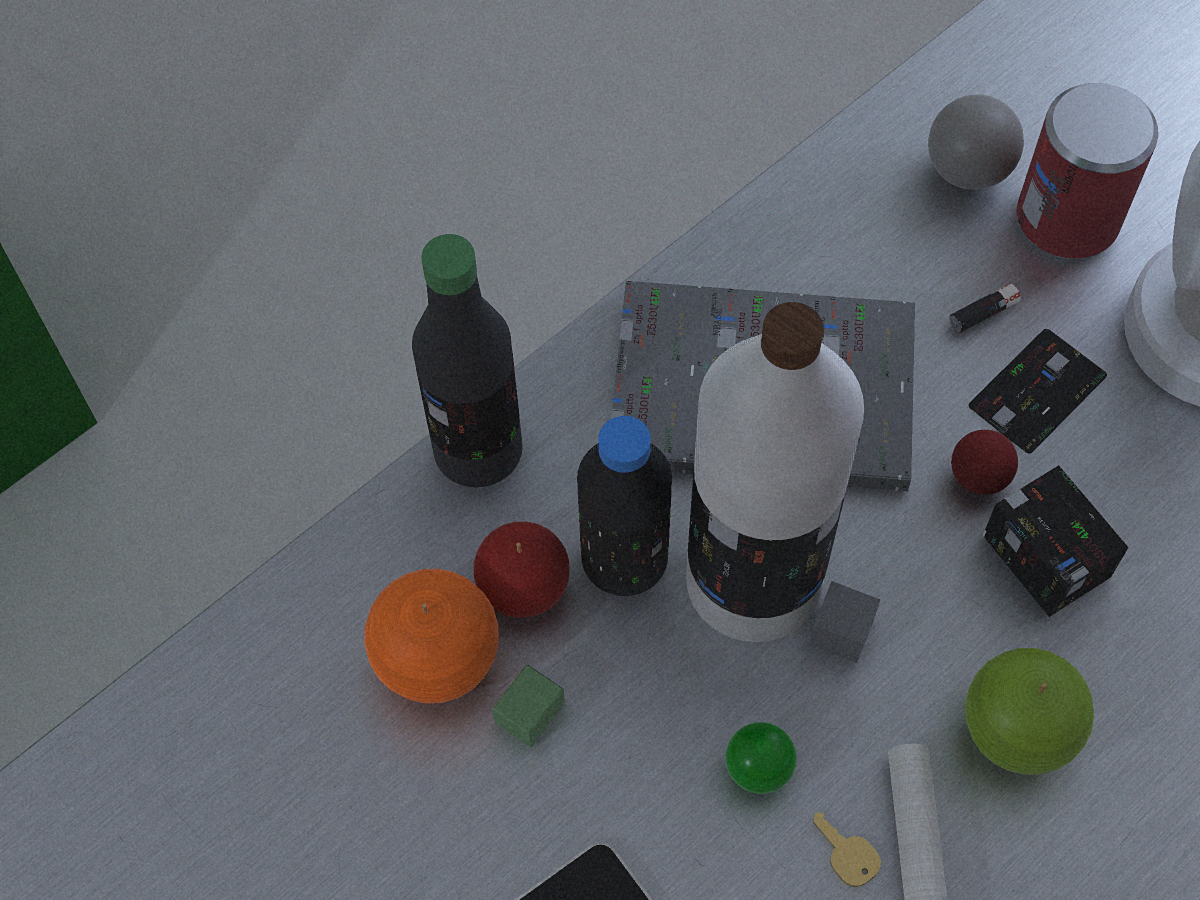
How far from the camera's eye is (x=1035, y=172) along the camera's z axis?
1.245 m

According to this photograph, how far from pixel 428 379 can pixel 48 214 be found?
152.6 cm

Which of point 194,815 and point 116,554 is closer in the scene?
point 194,815

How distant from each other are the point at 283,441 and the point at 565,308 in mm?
402

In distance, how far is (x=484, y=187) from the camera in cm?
246.9

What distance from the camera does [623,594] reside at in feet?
3.849

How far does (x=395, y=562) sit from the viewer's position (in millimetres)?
1188

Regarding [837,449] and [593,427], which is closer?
[837,449]

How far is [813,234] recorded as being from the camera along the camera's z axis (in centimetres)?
130.2

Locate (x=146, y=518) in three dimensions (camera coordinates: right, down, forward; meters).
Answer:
(-0.557, 0.084, 2.247)

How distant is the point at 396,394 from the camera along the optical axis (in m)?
2.323

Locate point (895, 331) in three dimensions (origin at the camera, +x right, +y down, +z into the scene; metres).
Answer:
(0.201, -0.081, 1.244)

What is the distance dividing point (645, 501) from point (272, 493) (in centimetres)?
126.7

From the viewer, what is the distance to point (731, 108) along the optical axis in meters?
2.525

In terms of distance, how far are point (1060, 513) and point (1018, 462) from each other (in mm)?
78

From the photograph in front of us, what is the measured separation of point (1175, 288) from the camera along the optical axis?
1236 mm
